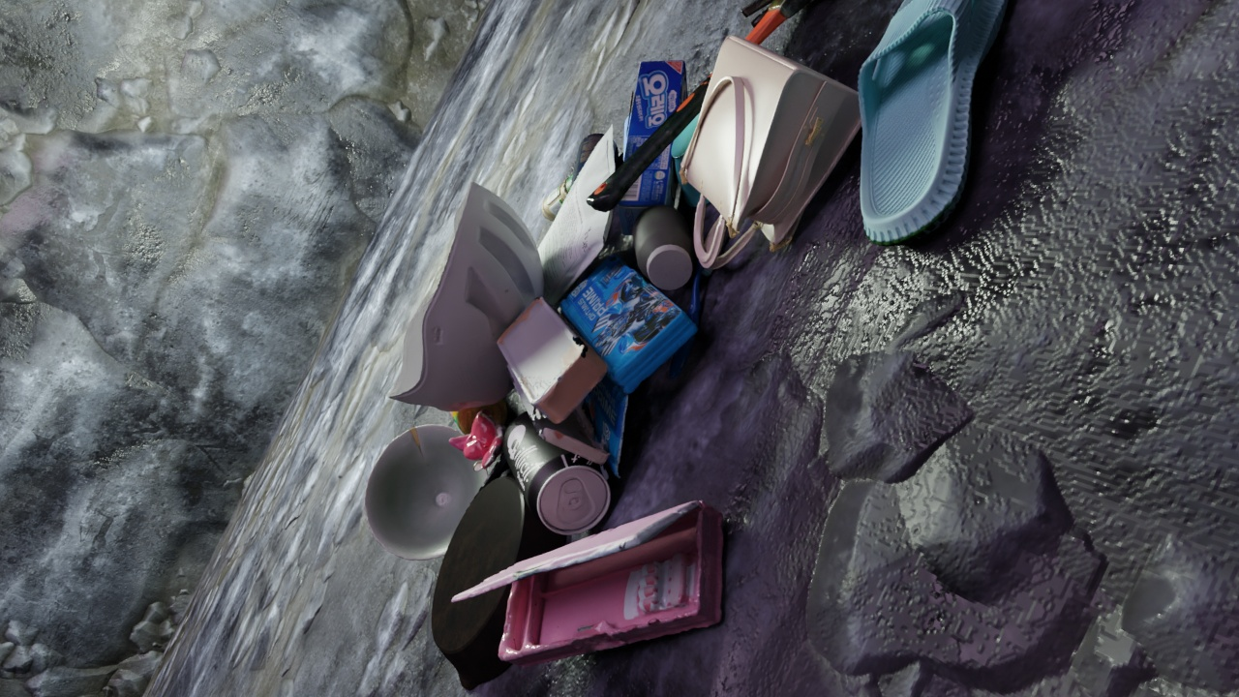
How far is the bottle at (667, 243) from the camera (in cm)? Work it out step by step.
Edge pixels: (665, 205), (665, 291)
Actual span ≈ 8.7 cm
Span in the image = 291 - 205 = 86 px
Focal length ≈ 890 px
Distance from the camera = focal length × actual span / span in the image = 890 × 8.7 / 86 = 90.0 cm
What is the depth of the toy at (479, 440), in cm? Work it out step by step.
Edge pixels: (465, 457), (499, 424)
Actual span ≈ 5.9 cm
Span in the image = √((499 - 465)² + (457 - 424)²) = 47 px
Distance from the camera = focal length × actual span / span in the image = 890 × 5.9 / 47 = 111.7 cm
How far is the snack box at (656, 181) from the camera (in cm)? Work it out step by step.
Edge pixels: (660, 60), (631, 233)
Actual span ≈ 20.1 cm
Span in the image = √((660 - 631)² + (233 - 60)²) = 175 px
Distance from the camera = focal length × actual span / span in the image = 890 × 20.1 / 175 = 102.2 cm
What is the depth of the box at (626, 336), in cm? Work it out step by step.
Edge pixels: (584, 278), (662, 364)
Actual span ≈ 11.9 cm
Span in the image = √((662 - 584)² + (364 - 278)²) = 116 px
Distance from the camera = focal length × actual span / span in the image = 890 × 11.9 / 116 = 91.3 cm
